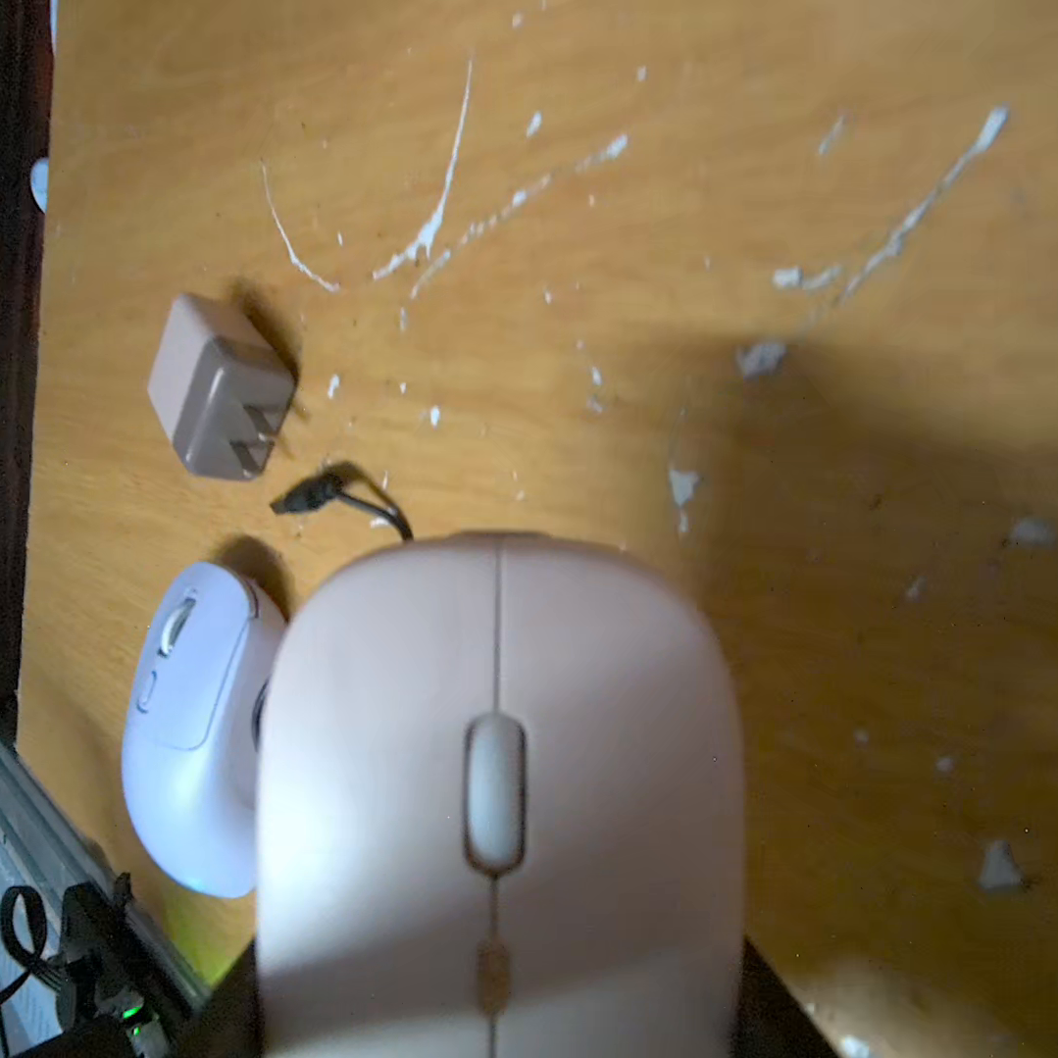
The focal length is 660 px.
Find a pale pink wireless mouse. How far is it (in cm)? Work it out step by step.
Position in the image: (575, 854)
Opposite edges: (258, 855), (743, 855)
Apparent size = 743 - 258 = 485 px
Actual size ~ 5.2 cm
Distance = focal length * actual size / apparent size = 660 * 5.2 / 485 = 7.1 cm
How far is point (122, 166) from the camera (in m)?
0.304
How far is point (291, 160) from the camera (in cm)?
21.8
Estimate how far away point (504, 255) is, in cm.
16.1
